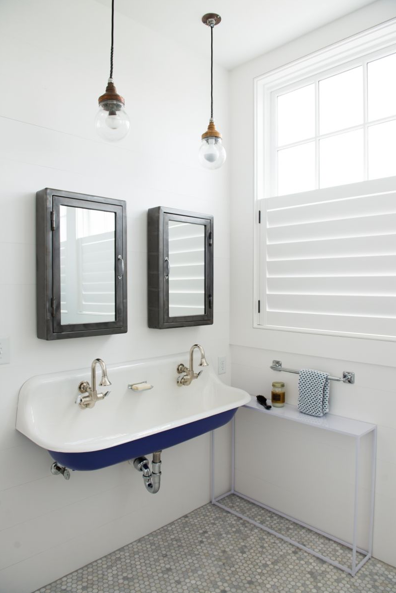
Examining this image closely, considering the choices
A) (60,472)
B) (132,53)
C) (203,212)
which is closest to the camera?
(60,472)

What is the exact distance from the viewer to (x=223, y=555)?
6.84ft

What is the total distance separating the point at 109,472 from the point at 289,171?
1988mm

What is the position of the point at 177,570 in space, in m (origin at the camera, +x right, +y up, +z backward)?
(-0.10, -1.31, -1.98)

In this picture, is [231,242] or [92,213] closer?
[92,213]

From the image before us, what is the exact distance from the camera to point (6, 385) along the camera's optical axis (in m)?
1.72

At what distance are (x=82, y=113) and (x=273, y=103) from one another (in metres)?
1.26

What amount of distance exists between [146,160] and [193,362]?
113 cm

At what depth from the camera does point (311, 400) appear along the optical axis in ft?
7.18

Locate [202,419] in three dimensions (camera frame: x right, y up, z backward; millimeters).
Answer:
(21, -580, -1946)

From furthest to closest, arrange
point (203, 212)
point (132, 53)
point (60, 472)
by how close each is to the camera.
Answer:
point (203, 212) → point (132, 53) → point (60, 472)

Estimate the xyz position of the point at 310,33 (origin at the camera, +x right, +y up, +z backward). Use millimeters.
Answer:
(620, 1454, -2281)

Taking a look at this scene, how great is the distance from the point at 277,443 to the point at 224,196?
157 cm

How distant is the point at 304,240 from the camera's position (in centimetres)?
233

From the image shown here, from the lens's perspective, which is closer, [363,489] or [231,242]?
[363,489]

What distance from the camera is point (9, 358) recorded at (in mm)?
1729

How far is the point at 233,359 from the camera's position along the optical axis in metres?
2.72

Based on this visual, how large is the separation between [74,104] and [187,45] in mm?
879

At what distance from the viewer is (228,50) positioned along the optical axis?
8.03ft

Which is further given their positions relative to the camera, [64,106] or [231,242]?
[231,242]

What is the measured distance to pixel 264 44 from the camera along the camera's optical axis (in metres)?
2.39

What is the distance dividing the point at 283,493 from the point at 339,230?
1556 millimetres

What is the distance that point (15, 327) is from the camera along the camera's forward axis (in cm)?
174
